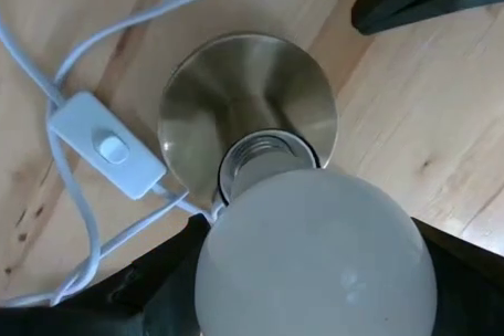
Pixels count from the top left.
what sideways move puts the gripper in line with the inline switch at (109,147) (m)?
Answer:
left 0.093 m
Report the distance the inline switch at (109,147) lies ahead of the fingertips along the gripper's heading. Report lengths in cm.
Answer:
7.8 cm
